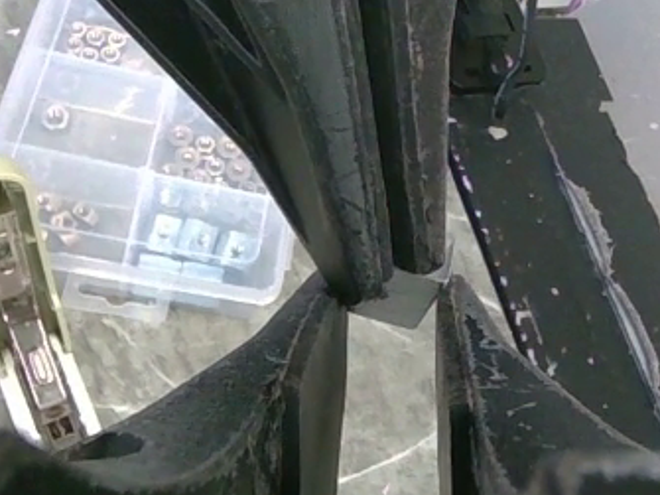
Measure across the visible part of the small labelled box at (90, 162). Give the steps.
Real size: about 14.4 cm
Endpoints: (10, 79), (233, 310)
Apparent size = sqrt((233 - 10)^2 + (310 - 79)^2) = 321 px
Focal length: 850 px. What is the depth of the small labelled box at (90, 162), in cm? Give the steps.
Depth = focal length * real size / apparent size = 850 * 14.4 / 321 = 38.1 cm
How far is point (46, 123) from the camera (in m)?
0.380
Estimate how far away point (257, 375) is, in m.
0.095
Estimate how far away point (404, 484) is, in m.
0.390
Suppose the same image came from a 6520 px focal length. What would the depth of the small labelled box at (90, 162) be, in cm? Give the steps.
Depth = focal length * real size / apparent size = 6520 * 14.4 / 321 = 292.5 cm
